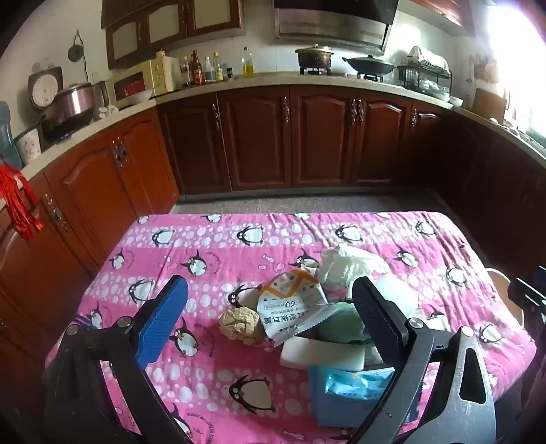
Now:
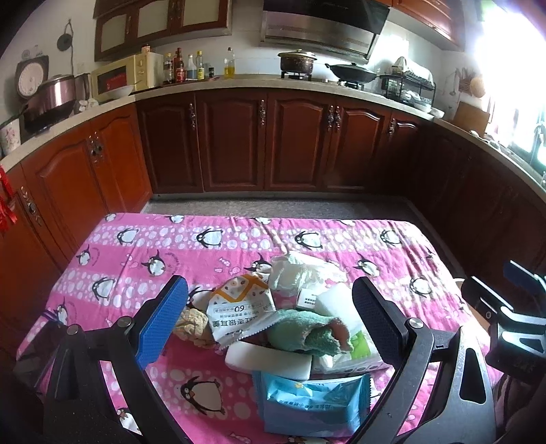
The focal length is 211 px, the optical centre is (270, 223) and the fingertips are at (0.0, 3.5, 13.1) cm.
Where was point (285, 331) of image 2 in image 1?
[341, 323]
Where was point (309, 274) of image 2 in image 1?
[356, 266]
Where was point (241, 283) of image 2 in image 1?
[289, 279]
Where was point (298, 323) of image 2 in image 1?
[355, 314]
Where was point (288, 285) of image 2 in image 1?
[337, 278]
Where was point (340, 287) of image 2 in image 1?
[390, 277]
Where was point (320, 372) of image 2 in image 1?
[371, 362]
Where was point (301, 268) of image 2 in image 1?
[349, 261]
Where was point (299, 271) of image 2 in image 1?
[347, 263]
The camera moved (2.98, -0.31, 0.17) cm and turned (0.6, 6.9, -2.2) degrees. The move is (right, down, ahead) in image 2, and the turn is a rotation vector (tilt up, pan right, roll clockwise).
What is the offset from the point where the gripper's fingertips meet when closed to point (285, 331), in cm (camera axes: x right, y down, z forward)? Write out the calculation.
Same point in image 1: (341, 323)
Lens distortion: too large to triangulate
Estimated depth ≈ 18.9 cm
Right of the camera ≈ 1.5 cm
Down from the camera ≈ 10.7 cm
Offset = (right, down, depth) - fingertips = (1.5, 10.7, 18.9) - (0.0, 3.5, 13.1) = (1.5, 7.2, 5.8) cm
Would the fingertips close on that exact spot? no
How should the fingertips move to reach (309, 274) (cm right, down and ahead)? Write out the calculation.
Same point in image 1: (356, 266)
Lens distortion: too large to triangulate
Estimated depth ≈ 27.2 cm
Right of the camera = (x - centre x) · depth / focal length = (309 - 270) · 27.2 / 211 = 5.0 cm
Down from the camera = (y - centre y) · depth / focal length = (274 - 223) · 27.2 / 211 = 6.6 cm
Offset = (right, down, depth) - fingertips = (5.0, 6.6, 27.2) - (0.0, 3.5, 13.1) = (5.0, 3.1, 14.1) cm
Would the fingertips close on that exact spot? no
